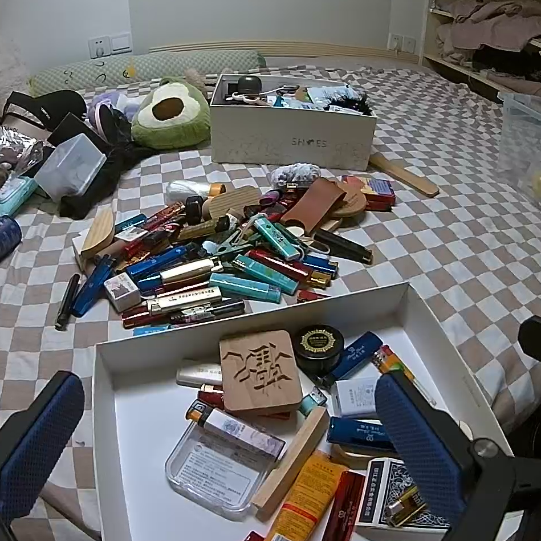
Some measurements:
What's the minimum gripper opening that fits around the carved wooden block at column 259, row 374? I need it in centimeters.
6.3 cm

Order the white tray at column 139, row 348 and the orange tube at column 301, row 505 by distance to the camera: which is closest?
the orange tube

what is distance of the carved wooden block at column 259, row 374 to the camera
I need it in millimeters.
279 mm

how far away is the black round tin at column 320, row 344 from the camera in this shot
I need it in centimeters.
30.1 cm

